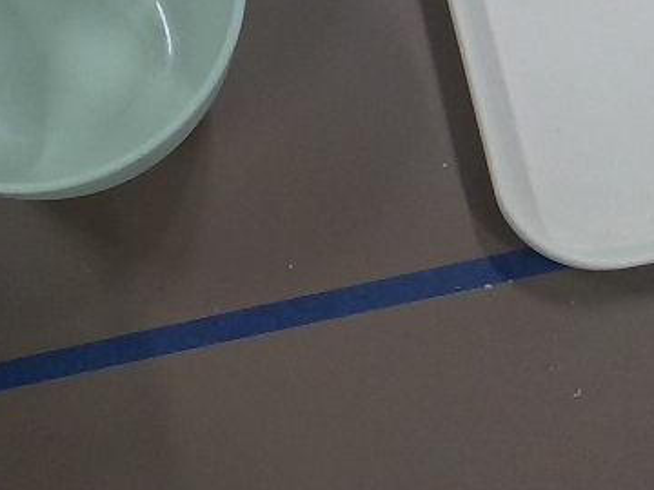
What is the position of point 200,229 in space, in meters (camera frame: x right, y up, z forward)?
(-0.045, 0.006, 0.301)

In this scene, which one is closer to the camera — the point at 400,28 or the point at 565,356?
the point at 565,356

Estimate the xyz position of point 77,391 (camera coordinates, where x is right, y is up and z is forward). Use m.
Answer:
(-0.087, -0.051, 0.287)

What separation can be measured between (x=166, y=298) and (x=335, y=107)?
9.3cm

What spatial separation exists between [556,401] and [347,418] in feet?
0.227

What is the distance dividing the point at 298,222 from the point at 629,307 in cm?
11.5

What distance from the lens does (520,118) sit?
1.015ft

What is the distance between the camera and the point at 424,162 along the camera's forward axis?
0.308 m

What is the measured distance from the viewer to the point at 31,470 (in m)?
0.280

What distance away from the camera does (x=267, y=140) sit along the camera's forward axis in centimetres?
30.9

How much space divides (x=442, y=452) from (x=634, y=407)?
6.5cm

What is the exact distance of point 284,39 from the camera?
0.318 m

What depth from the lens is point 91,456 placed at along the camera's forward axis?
282mm

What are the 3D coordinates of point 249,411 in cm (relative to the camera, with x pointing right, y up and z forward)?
(-2.6, -5.7, 28.7)

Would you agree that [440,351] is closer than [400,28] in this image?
Yes

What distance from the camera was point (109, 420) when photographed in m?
0.285

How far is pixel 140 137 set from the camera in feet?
0.973

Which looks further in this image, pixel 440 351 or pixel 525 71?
pixel 525 71

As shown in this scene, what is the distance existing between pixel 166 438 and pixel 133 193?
8.9cm

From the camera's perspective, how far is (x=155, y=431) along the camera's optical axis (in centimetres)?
28.4

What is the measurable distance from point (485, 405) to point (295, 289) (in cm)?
7.5
